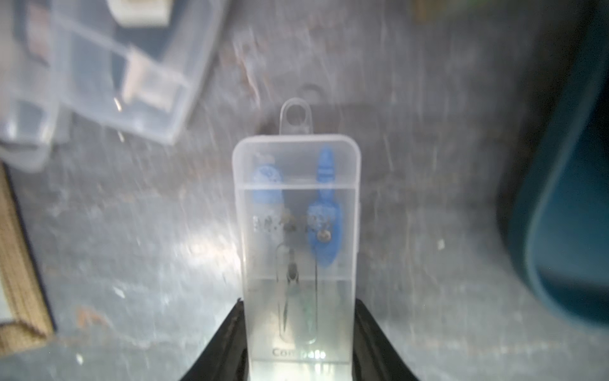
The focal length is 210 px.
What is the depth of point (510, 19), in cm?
6.8
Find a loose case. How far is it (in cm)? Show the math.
Pixel: (99, 65)
Endpoints: (57, 72), (207, 72)
Size in pixels = 207 - 57 = 150 px
Physical size ≈ 5.1 cm
Depth = focal length * physical size / size in pixels = 210 * 5.1 / 150 = 7.1 cm
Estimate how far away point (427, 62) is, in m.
0.073
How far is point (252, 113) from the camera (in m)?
0.080
